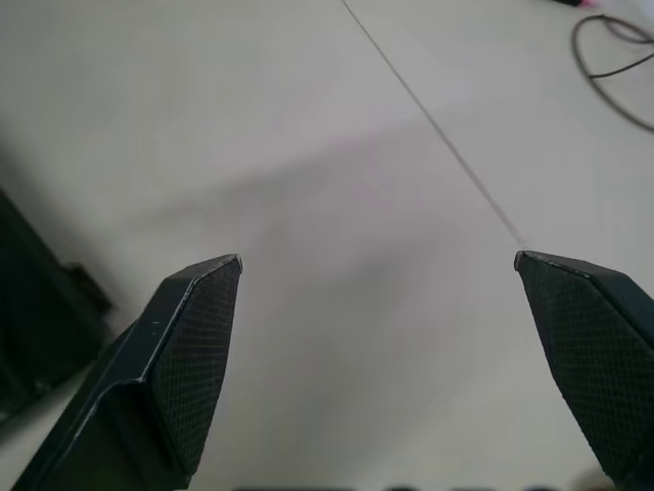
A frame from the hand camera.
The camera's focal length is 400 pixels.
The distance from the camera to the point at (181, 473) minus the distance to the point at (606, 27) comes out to -423 mm.
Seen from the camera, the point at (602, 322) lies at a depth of 69 mm.
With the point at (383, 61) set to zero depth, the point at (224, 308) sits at -245 mm.
